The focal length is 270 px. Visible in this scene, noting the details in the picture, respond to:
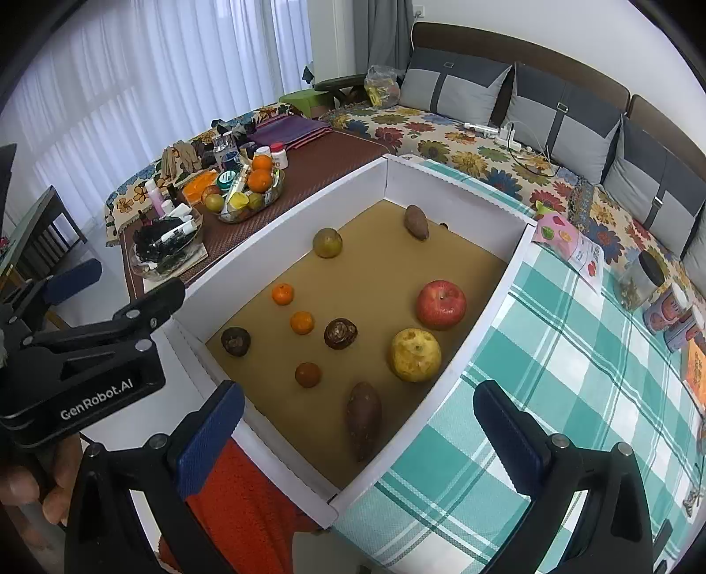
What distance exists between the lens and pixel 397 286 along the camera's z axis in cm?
41.3

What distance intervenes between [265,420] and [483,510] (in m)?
0.29

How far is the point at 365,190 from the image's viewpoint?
477mm

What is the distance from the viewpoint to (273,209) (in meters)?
0.67

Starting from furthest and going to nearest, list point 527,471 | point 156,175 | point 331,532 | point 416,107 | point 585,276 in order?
point 416,107, point 156,175, point 585,276, point 331,532, point 527,471

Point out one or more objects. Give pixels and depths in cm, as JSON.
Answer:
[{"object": "yellow pear", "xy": [415, 356], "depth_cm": 29.7}, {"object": "red apple", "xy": [441, 304], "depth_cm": 33.2}, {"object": "white box", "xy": [281, 228], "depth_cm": 37.5}]

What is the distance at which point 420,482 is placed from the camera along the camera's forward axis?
0.26 metres

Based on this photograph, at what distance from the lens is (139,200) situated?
0.79m

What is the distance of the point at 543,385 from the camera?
1.023ft

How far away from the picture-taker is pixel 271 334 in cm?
37.4

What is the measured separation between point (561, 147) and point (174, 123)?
295.0 centimetres

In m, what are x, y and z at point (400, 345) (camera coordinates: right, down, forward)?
(0.050, 0.049, 0.308)

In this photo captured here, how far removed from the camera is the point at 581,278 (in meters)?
0.41

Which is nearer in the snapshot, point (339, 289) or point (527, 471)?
point (527, 471)

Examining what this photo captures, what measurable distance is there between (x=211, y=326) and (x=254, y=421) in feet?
0.57

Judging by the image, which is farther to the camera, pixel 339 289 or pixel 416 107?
pixel 416 107

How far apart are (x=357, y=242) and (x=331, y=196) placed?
0.09 m

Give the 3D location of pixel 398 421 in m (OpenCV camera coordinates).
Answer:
(0.050, 0.141, 0.303)
